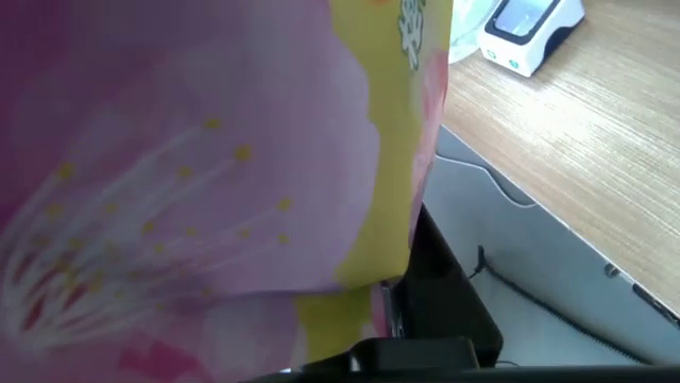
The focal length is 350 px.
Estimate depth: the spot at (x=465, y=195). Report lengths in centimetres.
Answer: 129.3
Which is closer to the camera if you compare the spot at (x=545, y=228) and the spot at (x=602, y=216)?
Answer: spot at (x=602, y=216)
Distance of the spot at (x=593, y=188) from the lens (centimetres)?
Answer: 42.7
